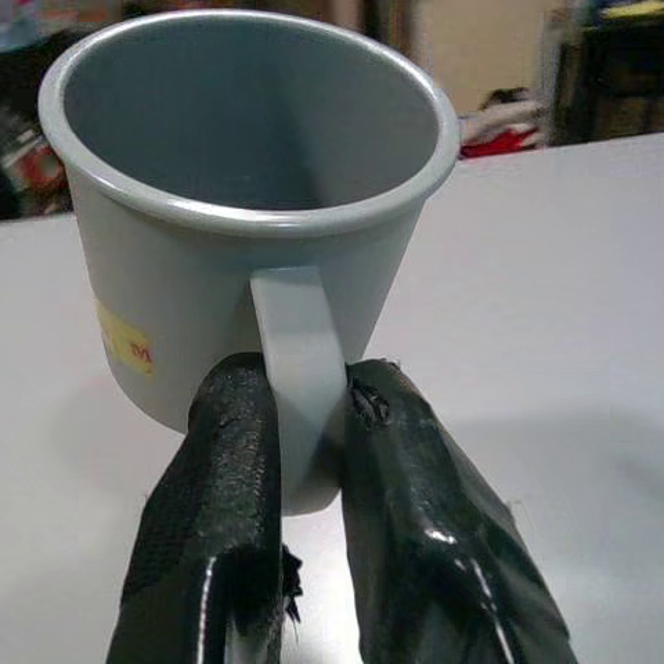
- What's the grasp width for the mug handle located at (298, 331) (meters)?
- 0.011 meters or so.
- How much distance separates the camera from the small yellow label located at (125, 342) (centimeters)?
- I'd say 12.5 centimeters.
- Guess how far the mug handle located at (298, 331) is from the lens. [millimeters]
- It's roughly 85 millimeters from the lens.
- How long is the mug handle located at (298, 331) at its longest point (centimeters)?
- About 3.9 centimeters, I think.
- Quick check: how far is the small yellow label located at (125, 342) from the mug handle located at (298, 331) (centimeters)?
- About 5.3 centimeters, straight-line.
